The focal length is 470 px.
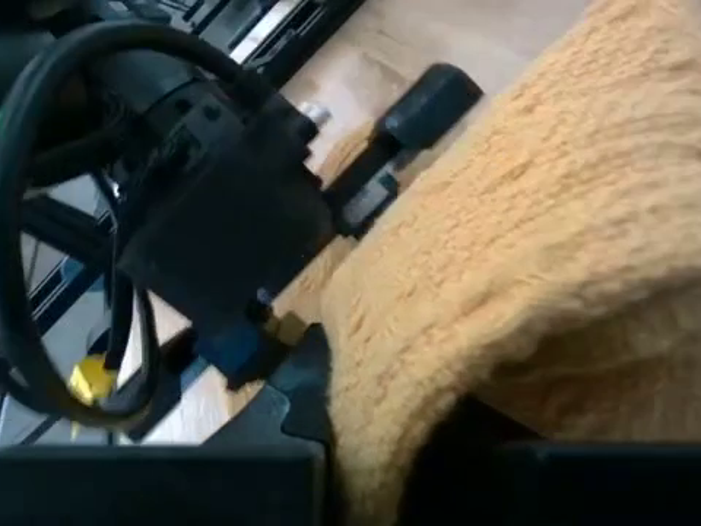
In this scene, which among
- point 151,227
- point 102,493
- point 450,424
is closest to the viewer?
point 102,493

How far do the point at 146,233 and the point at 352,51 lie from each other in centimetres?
34.0

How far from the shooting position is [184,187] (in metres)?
0.116

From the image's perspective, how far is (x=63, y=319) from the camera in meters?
0.496

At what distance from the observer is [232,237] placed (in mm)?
123

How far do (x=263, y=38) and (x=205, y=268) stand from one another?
0.411 meters

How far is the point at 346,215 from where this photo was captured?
0.177 m

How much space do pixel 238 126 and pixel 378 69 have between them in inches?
10.90

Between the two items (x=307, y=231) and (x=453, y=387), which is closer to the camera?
(x=453, y=387)

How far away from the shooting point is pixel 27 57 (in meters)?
0.126

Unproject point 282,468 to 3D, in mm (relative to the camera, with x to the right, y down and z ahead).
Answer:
(-5, 15, 34)

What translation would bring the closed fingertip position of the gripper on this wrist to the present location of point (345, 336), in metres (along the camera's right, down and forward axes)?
(-0.001, -0.007, -0.031)

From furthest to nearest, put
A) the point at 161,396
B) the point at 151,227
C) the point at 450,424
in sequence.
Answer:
the point at 161,396 → the point at 151,227 → the point at 450,424

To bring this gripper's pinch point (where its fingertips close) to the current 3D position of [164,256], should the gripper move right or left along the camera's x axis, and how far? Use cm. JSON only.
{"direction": "left", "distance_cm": 4.8}

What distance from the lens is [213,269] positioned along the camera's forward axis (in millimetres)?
123

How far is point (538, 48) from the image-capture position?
275 millimetres

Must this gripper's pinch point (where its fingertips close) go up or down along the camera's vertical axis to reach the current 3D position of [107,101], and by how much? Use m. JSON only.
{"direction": "up", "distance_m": 0.066}

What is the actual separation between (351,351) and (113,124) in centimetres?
10.3

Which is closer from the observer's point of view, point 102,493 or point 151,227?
point 102,493

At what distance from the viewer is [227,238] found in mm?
122

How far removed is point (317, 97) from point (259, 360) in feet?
0.959

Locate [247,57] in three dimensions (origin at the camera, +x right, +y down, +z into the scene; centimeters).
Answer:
(-10.4, -20.6, 46.6)

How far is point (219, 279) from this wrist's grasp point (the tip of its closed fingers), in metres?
0.040

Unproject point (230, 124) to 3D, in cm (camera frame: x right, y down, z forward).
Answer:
(-3.1, -3.5, 11.9)

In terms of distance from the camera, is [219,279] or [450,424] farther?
[219,279]

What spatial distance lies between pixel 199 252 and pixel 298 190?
0.101 feet

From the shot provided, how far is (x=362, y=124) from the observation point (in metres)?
0.341
